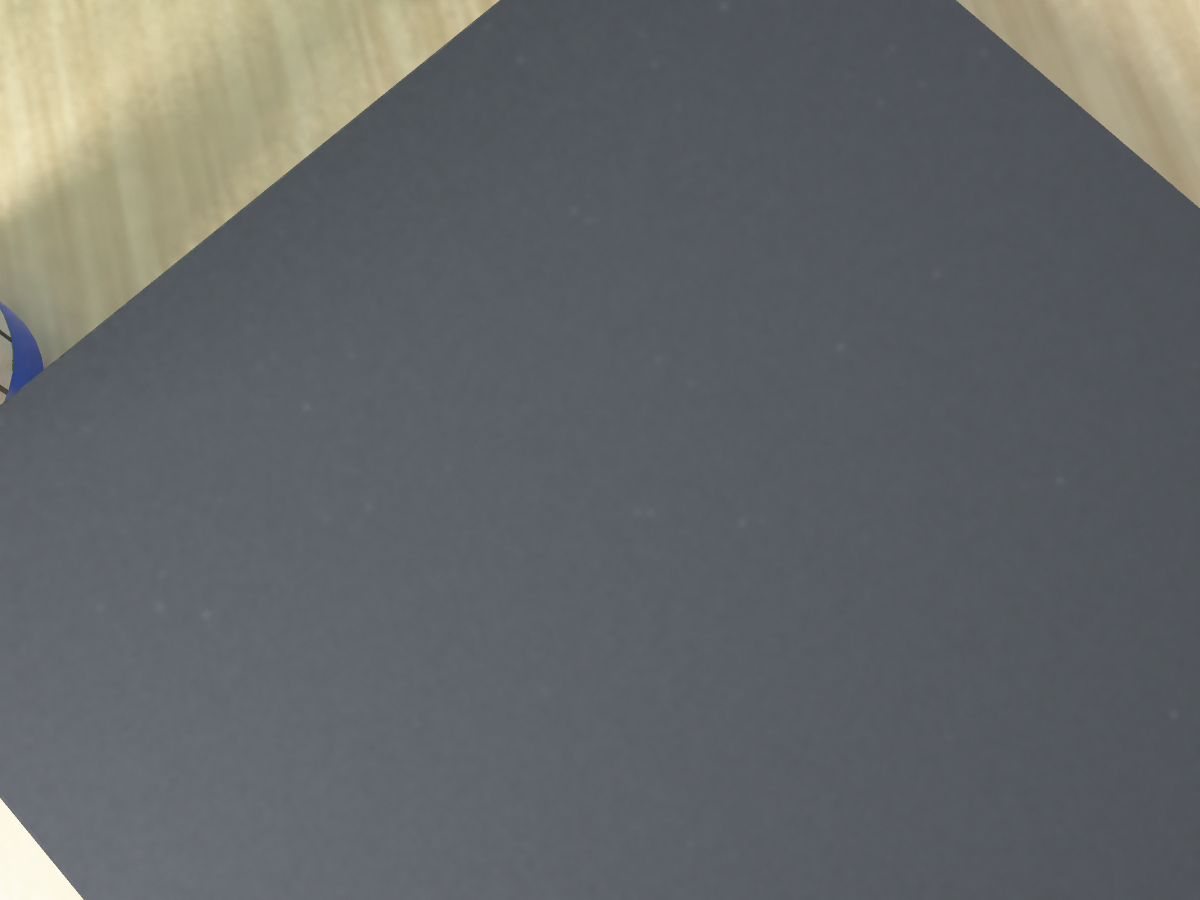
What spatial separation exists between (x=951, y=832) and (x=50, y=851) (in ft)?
0.448

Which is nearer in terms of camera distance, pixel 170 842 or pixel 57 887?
pixel 170 842

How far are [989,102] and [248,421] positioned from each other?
142 mm

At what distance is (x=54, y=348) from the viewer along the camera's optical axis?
10.08 inches

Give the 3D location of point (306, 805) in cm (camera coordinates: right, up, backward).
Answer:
(-4.5, -5.4, -17.9)

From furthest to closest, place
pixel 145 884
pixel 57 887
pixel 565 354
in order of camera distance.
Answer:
pixel 57 887 > pixel 565 354 > pixel 145 884

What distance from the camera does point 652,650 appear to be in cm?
18.7

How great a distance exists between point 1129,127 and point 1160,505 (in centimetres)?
12.2

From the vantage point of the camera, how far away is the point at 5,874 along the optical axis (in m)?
0.229

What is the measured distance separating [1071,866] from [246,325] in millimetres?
158

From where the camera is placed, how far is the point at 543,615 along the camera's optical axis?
18.7cm

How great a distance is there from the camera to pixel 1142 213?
20.8cm

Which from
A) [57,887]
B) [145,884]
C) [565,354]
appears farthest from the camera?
[57,887]

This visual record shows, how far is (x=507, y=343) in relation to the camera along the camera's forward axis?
19.9 cm

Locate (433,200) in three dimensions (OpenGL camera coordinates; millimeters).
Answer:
(-29, 44, -205)

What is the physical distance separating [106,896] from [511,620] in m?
0.072

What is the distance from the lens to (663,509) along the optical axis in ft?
0.631

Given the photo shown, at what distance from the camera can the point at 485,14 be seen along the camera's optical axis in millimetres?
215

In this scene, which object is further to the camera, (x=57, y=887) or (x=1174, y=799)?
(x=57, y=887)

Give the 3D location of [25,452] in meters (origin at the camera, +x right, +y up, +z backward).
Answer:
(-0.094, 0.000, -0.192)

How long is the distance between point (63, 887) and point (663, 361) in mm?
155

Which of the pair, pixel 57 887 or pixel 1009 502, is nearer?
pixel 1009 502

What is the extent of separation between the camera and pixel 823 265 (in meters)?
0.204
